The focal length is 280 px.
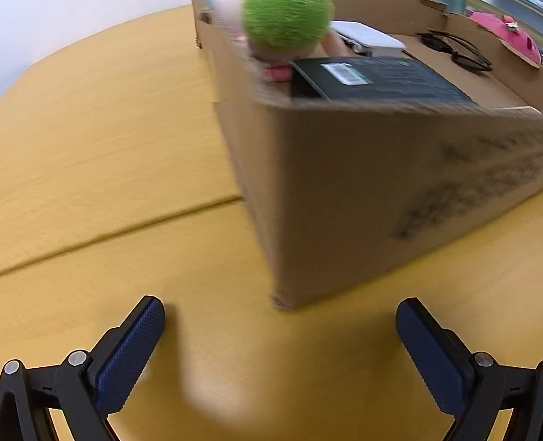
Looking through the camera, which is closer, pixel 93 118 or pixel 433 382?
pixel 433 382

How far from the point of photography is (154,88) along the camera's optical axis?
0.215m

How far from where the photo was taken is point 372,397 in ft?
0.283

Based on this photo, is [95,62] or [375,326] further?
[95,62]

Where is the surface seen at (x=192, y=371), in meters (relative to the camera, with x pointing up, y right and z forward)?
(-0.060, -0.032, 0.095)

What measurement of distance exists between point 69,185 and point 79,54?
16.42 inches

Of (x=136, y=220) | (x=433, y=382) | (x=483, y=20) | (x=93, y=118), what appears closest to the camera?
(x=433, y=382)

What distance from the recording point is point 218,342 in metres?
0.102

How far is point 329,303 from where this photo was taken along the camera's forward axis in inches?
4.38

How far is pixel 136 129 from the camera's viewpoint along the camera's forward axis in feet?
0.582

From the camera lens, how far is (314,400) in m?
0.087

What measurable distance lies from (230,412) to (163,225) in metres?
0.094

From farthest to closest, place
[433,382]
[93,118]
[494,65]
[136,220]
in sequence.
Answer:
[494,65] > [93,118] > [136,220] > [433,382]

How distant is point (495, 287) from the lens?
10.8 cm

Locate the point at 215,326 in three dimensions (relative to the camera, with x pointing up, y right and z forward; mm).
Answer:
(-43, -23, 106)

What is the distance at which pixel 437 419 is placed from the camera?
0.076 metres

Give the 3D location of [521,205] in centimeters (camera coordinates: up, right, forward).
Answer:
(0.9, 18.0, 13.8)

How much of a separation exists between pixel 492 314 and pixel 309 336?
0.096m

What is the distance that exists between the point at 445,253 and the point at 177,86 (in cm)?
24.0

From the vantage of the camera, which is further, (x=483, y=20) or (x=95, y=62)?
(x=483, y=20)

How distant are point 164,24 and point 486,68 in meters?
0.540

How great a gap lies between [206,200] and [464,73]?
37.1 centimetres

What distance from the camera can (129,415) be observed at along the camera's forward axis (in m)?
0.080
